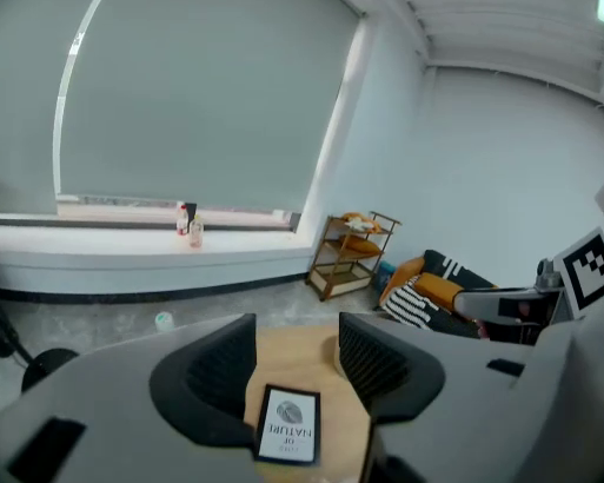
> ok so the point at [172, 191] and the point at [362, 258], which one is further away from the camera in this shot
point at [362, 258]
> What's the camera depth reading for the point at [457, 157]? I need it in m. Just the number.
1.61
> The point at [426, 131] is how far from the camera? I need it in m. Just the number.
1.79
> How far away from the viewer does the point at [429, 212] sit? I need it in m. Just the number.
1.97
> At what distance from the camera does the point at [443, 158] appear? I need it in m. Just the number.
1.73
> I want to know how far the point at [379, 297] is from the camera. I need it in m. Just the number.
2.15
